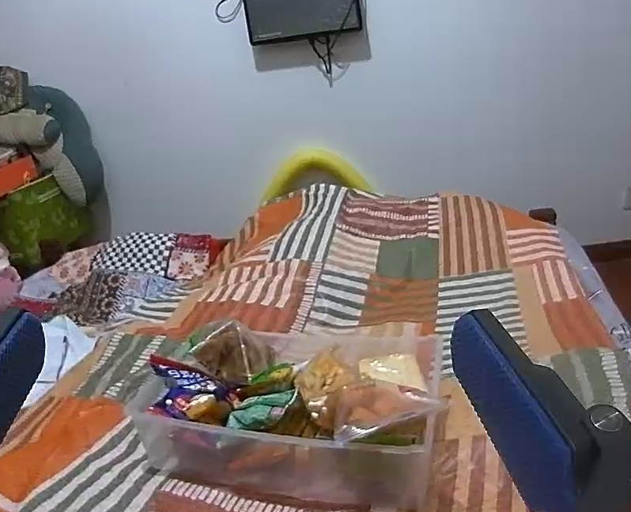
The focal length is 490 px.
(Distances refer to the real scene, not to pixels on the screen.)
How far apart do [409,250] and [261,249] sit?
0.262m

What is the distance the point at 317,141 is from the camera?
5.643 feet

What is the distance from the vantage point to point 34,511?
33.6cm

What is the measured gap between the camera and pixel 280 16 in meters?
1.471

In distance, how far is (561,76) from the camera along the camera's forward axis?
4.905ft

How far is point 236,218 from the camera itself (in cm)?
189.2

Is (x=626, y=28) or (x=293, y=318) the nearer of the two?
(x=293, y=318)

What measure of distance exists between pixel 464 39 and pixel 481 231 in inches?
37.95

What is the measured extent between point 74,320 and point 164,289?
10.19 inches

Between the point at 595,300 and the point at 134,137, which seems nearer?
the point at 595,300

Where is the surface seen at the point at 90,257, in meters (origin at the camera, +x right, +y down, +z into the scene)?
(-0.627, 0.017, 1.276)

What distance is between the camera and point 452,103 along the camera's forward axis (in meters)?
1.596

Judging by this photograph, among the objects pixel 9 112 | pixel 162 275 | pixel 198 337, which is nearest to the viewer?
pixel 198 337

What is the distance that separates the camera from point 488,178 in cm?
169.6

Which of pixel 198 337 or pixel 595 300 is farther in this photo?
pixel 595 300

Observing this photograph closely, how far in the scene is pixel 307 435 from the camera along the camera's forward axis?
15.08 inches

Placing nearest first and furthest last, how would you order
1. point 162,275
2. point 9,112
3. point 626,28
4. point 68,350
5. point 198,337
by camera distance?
1. point 198,337
2. point 68,350
3. point 162,275
4. point 626,28
5. point 9,112

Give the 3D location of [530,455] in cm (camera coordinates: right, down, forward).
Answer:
(4.3, 4.0, 8.5)

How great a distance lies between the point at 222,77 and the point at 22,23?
38.46 inches

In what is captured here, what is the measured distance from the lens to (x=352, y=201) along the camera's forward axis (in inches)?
38.69

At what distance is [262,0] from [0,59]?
1275 mm

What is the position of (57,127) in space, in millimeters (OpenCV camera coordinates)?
(-995, -480, 1656)

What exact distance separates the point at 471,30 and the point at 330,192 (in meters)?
0.938
